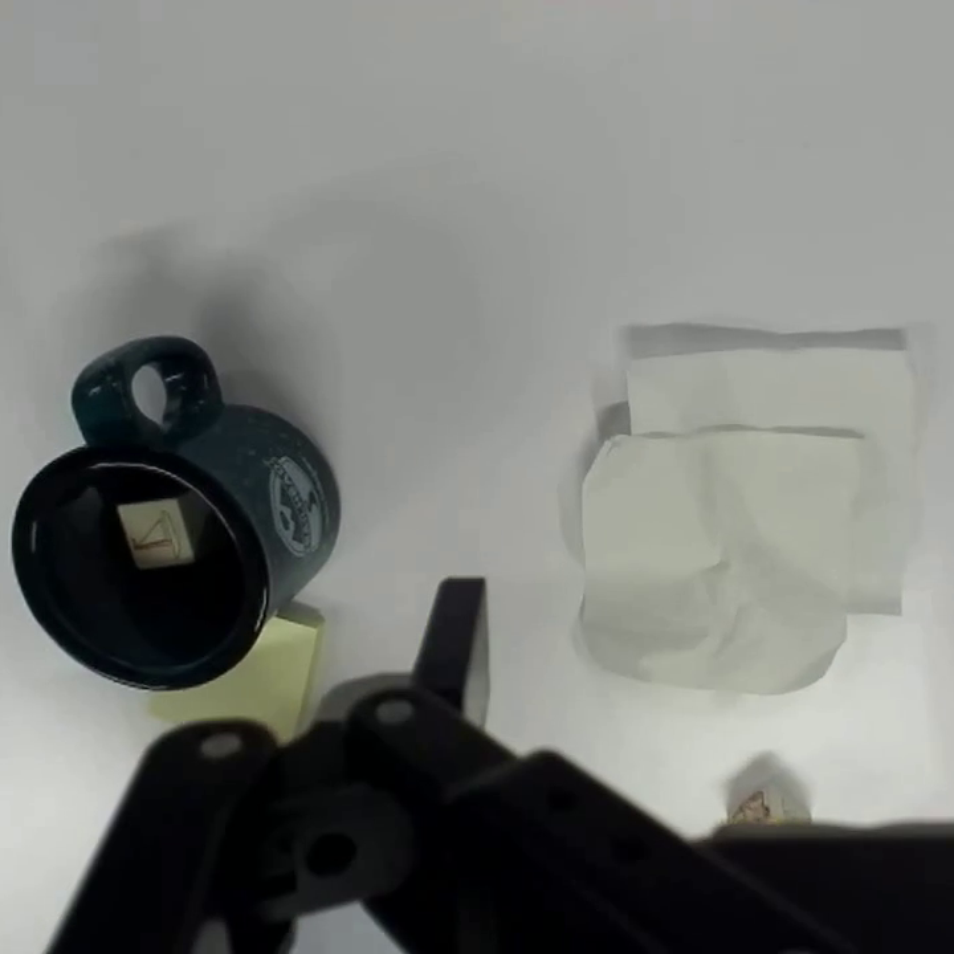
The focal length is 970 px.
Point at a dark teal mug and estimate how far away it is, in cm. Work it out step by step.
Position in the image: (178, 518)
Opposite edges: (58, 642), (252, 408)
Size in the image = √((252 − 58)² + (642 − 408)²) = 304 px
Actual size ≈ 12.4 cm
Depth = focal length × actual size / size in the image = 970 × 12.4 / 304 = 39.6 cm
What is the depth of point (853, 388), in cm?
40.9
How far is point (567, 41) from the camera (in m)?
0.385
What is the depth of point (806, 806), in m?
0.479
